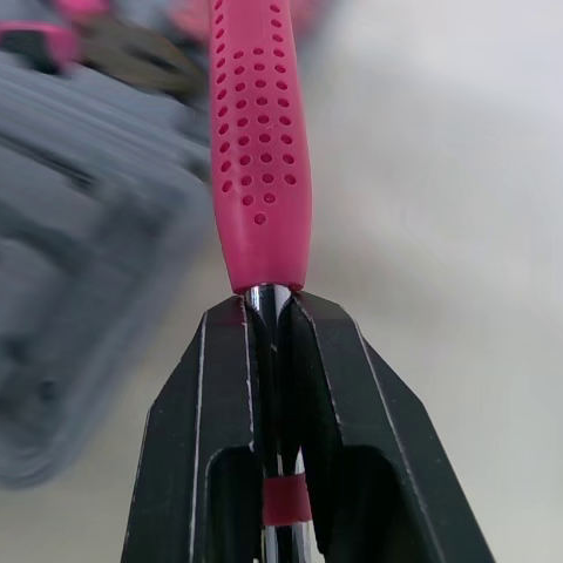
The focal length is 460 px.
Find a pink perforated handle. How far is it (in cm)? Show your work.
Position in the image: (259, 141)
Edges: (212, 147), (306, 143)
Size in pixels = √((306 - 212)² + (147 - 143)²) = 94 px
True size ≈ 2.1 cm
Depth = focal length · true size / size in pixels = 460 · 2.1 / 94 = 10.3 cm
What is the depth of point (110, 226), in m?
0.170
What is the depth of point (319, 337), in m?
0.069
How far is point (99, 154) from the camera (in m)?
0.179
